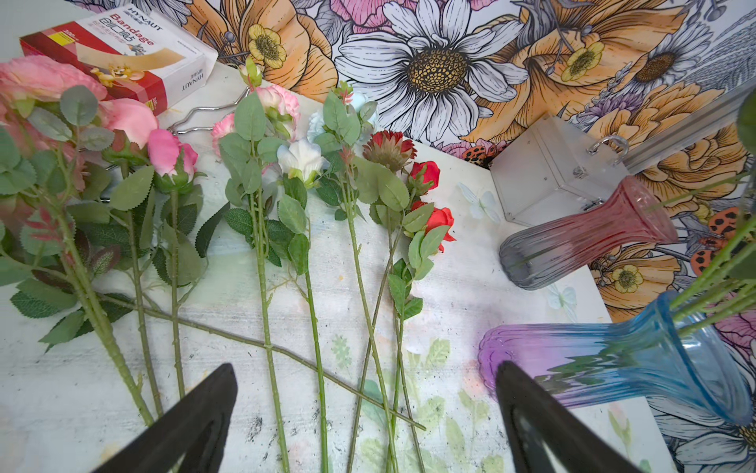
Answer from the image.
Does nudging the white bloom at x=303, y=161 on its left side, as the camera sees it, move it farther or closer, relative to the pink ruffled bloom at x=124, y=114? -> Farther
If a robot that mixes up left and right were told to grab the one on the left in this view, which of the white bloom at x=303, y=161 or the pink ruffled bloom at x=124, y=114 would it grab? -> The white bloom
